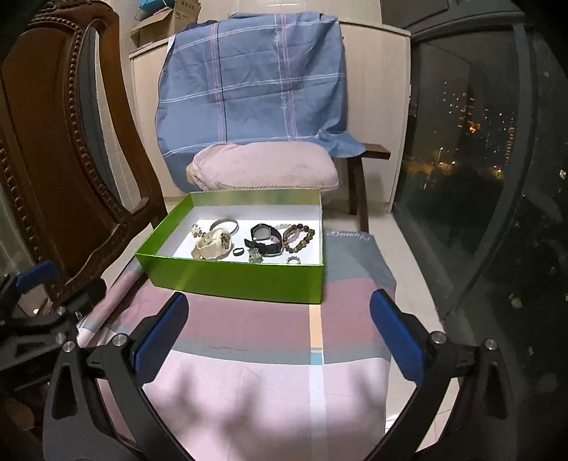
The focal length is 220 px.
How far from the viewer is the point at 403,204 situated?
1.114 metres

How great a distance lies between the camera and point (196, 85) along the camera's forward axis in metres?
0.849

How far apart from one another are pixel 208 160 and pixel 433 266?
0.971 metres

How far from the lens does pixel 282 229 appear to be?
42.0 centimetres

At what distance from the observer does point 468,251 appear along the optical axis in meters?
0.562

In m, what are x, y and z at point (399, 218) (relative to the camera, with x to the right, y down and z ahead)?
(0.698, -0.070, 1.151)

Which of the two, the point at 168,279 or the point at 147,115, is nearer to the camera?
the point at 168,279

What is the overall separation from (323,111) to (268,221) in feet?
2.456

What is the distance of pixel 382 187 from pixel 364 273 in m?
1.025

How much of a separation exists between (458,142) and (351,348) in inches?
34.33

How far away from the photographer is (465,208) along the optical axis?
59.2 cm

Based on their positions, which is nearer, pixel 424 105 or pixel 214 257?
pixel 214 257

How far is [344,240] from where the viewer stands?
1.239 feet

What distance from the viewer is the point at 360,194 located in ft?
3.066

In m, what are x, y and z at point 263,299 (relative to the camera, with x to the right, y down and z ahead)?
(-0.024, 0.093, 0.287)

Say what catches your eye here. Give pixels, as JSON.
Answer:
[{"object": "silver ring", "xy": [294, 261]}, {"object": "black watch", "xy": [265, 239]}, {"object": "silver bangle", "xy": [224, 224]}, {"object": "cream bracelet", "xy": [215, 245]}, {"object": "dark window", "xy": [479, 160]}, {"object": "small dark ring", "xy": [238, 251]}]

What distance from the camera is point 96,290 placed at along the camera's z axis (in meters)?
0.107

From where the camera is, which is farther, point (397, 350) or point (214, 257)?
point (214, 257)
